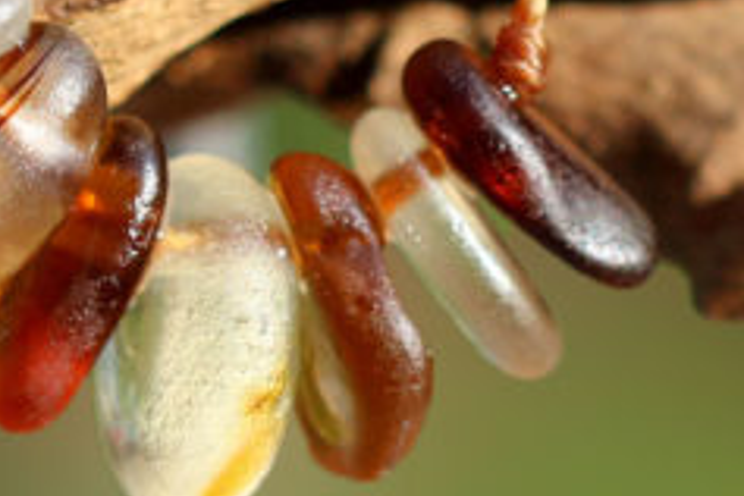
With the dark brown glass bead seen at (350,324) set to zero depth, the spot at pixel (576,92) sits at 36 mm.
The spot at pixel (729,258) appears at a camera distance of 201 mm.
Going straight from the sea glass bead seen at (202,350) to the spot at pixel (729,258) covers 44 mm.
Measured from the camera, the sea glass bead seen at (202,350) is 170 mm away.
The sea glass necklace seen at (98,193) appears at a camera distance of 170 mm.
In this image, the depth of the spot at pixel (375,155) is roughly 178 mm.
